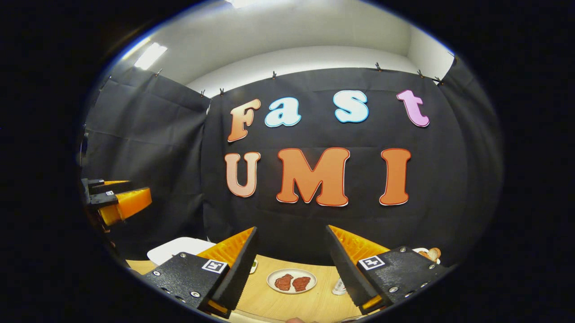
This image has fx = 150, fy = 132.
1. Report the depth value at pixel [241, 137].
In camera coordinates, pixel [241, 137] has a depth of 915 millimetres.
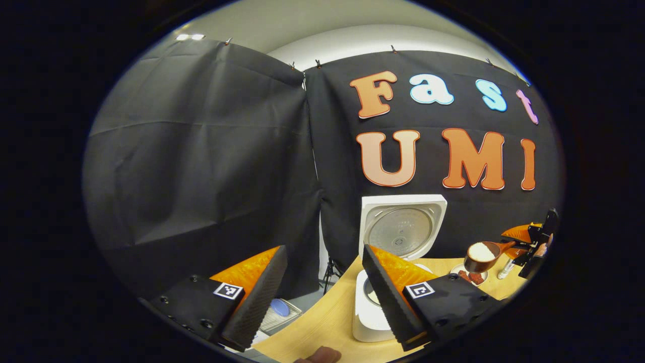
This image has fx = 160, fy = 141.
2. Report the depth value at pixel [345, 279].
In camera coordinates, pixel [345, 279] has a depth of 549 millimetres.
